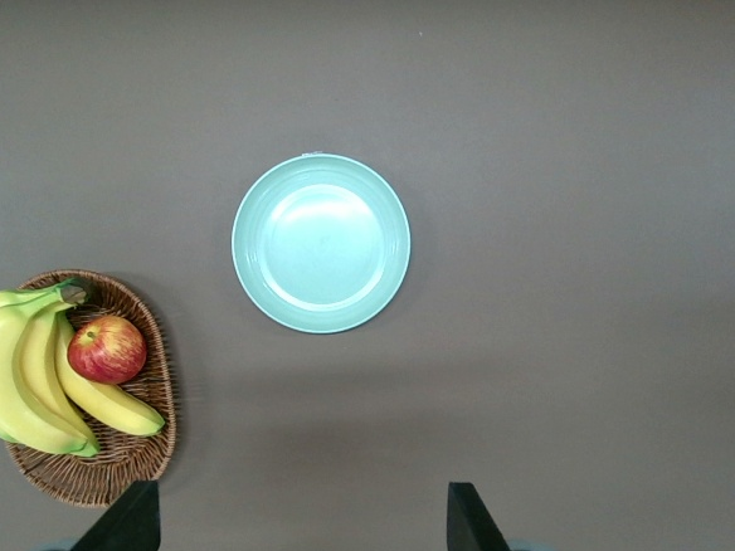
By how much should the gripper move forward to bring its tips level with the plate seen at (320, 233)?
406 millimeters
